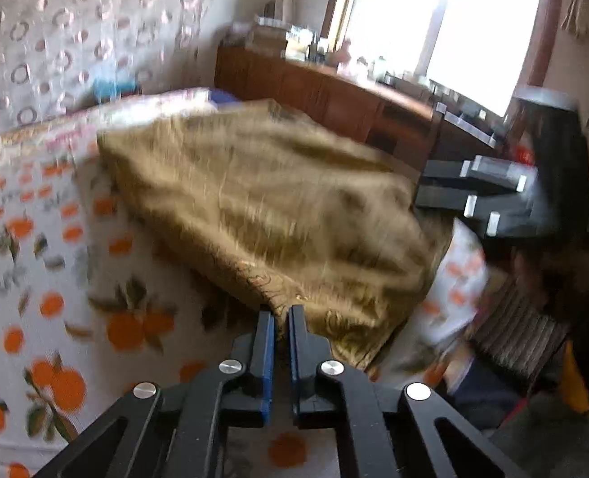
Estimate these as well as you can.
Pixel column 461, row 256 is how far from pixel column 287, row 64? Measure in cm.
Answer: approx. 166.2 cm
Could you work out the distance between pixel column 455, row 37 and pixel column 216, row 117? Measure in cm.
Answer: approx. 170.0 cm
Which of pixel column 216, row 117 or pixel column 199, row 33 is the shorter distance from the camera?
Answer: pixel column 216, row 117
Could you estimate how far pixel column 335, row 298 is from the camera? Measure in cm.
Answer: approx. 16.3 cm
Please report the distance between the lens and pixel column 455, row 37. Measure in cm.
Answer: approx. 112.6 cm
From the camera, how far is pixel column 461, row 256? Measure in cm.
Answer: approx. 26.9 cm
How far is pixel column 242, row 367 from where the picture was taken? Measure in cm.
Answer: approx. 7.5 cm
